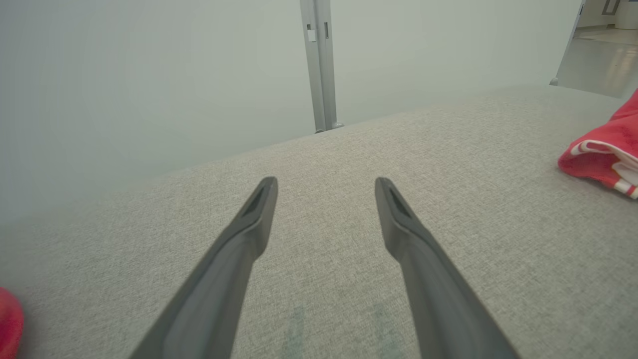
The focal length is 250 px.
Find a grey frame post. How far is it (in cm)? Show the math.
Pixel: (319, 65)
Endpoints: (307, 66), (333, 63)
Size in the image = sqrt((333 - 307)^2 + (66 - 63)^2) = 26 px
True size ≈ 6.7 cm
Distance = focal length * true size / size in the image = 250 * 6.7 / 26 = 64.4 cm
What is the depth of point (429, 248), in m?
0.075
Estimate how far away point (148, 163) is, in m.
0.551
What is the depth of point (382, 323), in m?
0.132
